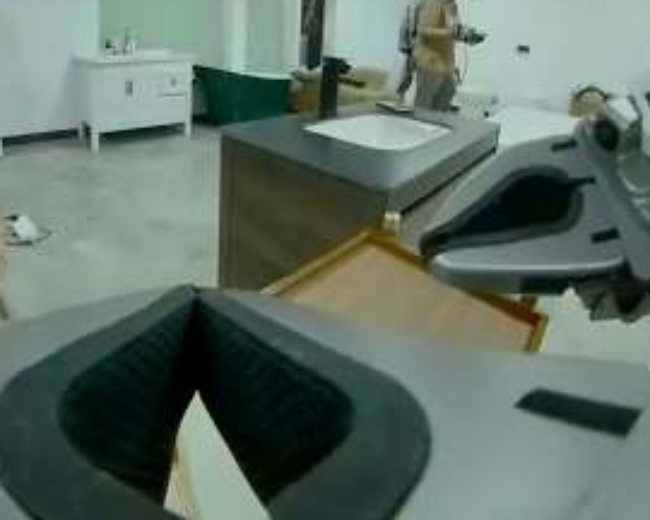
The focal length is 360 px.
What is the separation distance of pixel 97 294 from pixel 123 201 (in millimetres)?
817

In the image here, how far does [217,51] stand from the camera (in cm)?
338.0

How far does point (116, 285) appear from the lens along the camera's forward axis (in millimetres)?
1352

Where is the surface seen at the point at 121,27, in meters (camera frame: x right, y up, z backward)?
(-1.751, 2.012, -2.424)

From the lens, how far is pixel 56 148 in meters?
2.308

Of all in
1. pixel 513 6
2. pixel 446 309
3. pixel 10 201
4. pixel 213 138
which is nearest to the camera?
pixel 446 309

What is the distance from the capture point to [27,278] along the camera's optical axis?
3.988ft

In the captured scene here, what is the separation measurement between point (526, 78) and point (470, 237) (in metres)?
5.718

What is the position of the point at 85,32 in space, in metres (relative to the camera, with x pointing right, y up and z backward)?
(-1.936, 1.805, -2.144)

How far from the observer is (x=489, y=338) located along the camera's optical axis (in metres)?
0.496

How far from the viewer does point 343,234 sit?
2.392 ft

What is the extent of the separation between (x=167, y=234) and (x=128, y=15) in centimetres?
235.4

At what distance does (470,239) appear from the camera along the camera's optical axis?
0.718ft

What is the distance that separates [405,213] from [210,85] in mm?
3015

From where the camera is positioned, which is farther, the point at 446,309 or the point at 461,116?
the point at 461,116

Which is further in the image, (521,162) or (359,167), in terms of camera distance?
(359,167)

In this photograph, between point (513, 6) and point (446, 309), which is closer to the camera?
point (446, 309)

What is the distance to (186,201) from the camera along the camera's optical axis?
80.36 inches

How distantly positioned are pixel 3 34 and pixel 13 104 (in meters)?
0.605

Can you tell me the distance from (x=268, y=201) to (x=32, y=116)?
9.140 feet

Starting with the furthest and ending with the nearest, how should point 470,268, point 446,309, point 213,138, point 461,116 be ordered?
point 213,138 → point 461,116 → point 446,309 → point 470,268

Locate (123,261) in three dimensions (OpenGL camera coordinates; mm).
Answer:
(-856, -54, -1483)

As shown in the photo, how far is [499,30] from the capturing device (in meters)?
4.501
